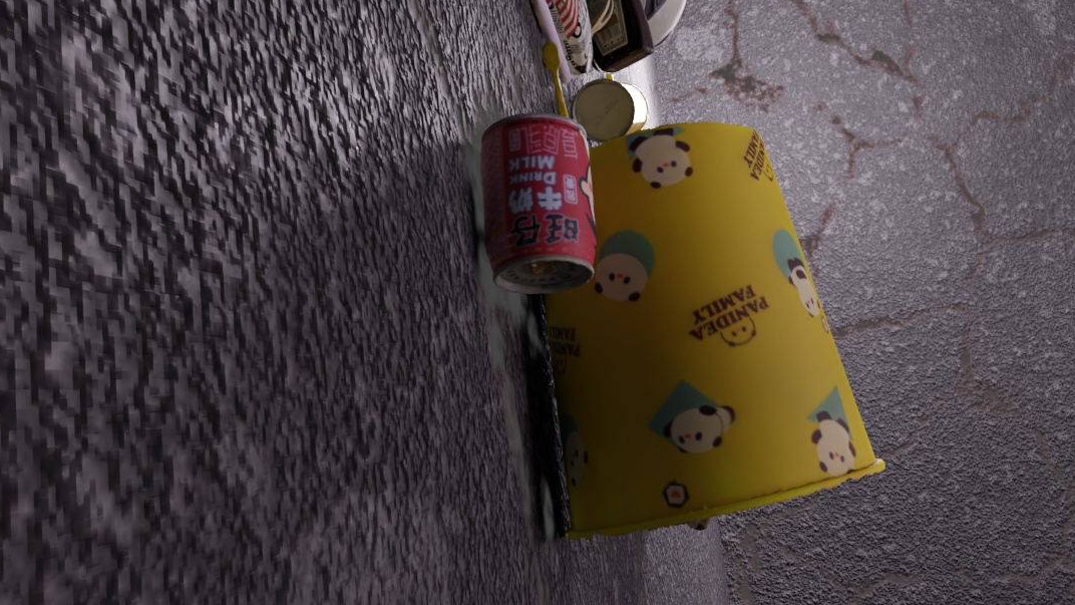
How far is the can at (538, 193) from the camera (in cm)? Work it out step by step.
Opposite edges: (532, 114), (544, 293)
True span across the view ~ 10.8 cm
Apparent span = sqrt((544 - 532)**2 + (293 - 114)**2) = 179 px
Focal length ~ 920 px
Depth = focal length * true span / apparent span = 920 * 10.8 / 179 = 55.5 cm
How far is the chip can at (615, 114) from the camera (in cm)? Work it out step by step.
Opposite edges: (571, 107), (648, 107)
True span across the view ~ 9.1 cm
Apparent span = 648 - 571 = 77 px
Depth = focal length * true span / apparent span = 920 * 9.1 / 77 = 108.7 cm
